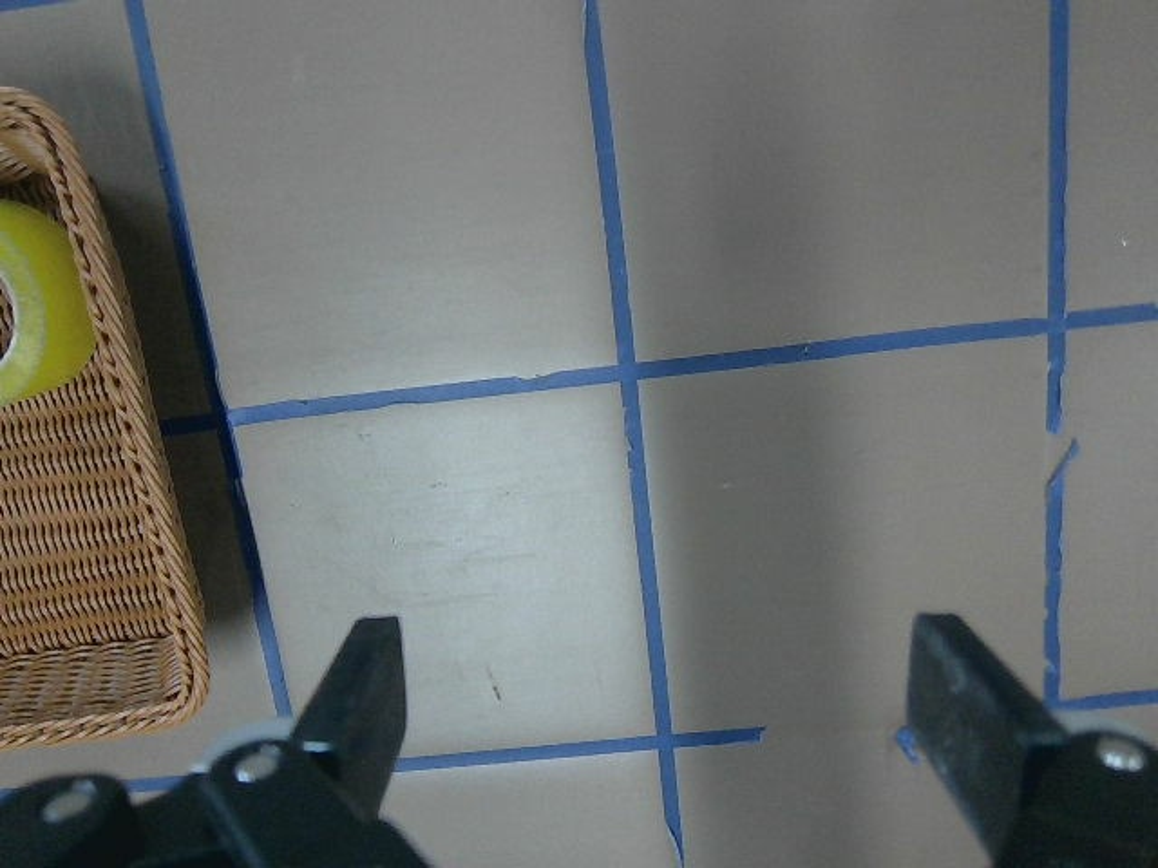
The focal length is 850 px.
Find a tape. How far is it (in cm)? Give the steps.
Location: (55, 342)
Edge pixels: (47, 217), (47, 389)
Apparent size = 389 − 217 = 172 px
Real size ≈ 9.0 cm
Depth = focal length × real size ÷ apparent size = 850 × 9.0 ÷ 172 = 44.5 cm
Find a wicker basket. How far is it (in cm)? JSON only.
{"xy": [102, 622], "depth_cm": 51.5}
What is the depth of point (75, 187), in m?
0.402
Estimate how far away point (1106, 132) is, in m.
0.447
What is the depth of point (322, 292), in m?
0.477
